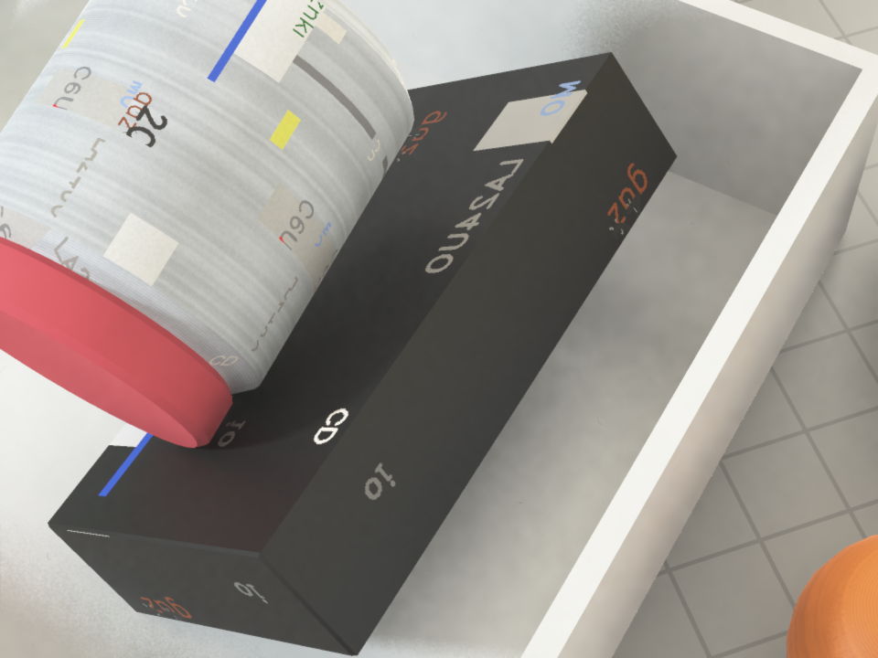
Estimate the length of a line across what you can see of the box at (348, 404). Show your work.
Physical size ≈ 18.4 cm
Endpoints: (178, 620), (617, 63)
Apparent size = √((617 - 178)² + (620 - 63)²) = 709 px
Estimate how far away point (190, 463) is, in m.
0.397
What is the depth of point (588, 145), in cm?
42.4
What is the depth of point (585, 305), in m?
0.487
